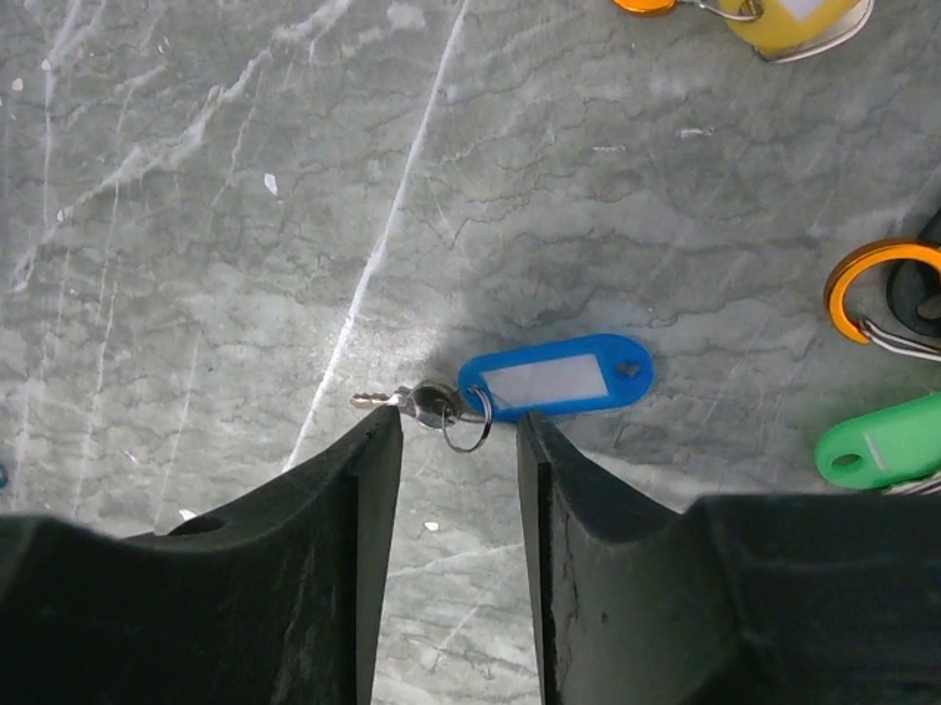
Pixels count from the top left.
Input: Would you need to add to the green-tagged key located at (890, 447)'s x-coordinate to reach the centre's x?
Output: No
Input: If the camera image were flipped horizontally, on which side of the green-tagged key located at (890, 447) would the blue-tagged key located at (593, 373) appear, right or left?
Output: Right
